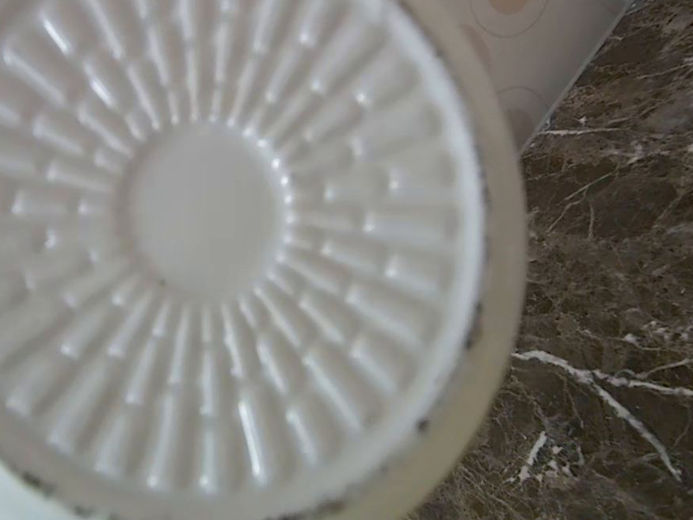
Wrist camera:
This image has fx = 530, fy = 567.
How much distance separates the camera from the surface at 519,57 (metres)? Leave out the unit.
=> 0.702
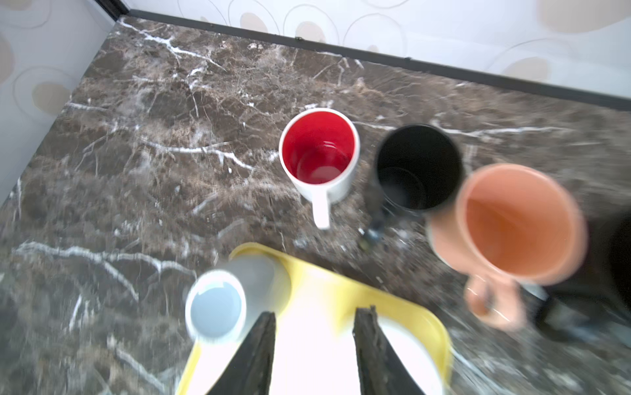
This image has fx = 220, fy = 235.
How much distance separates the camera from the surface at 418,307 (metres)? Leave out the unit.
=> 0.240
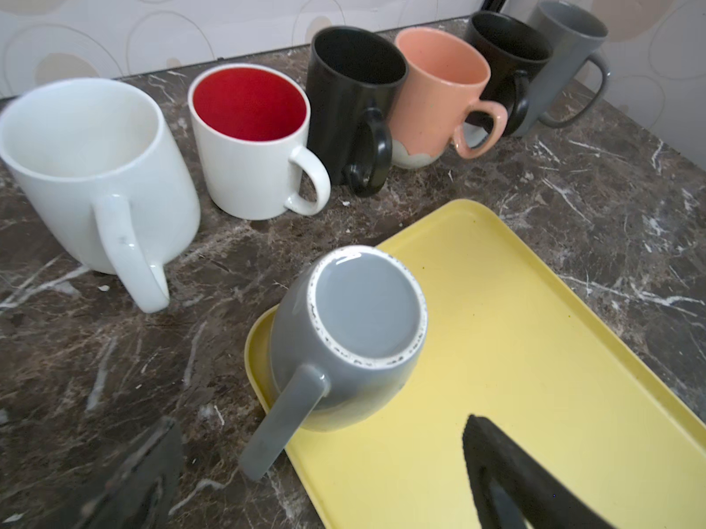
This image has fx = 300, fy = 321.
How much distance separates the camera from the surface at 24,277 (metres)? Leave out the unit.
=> 0.183
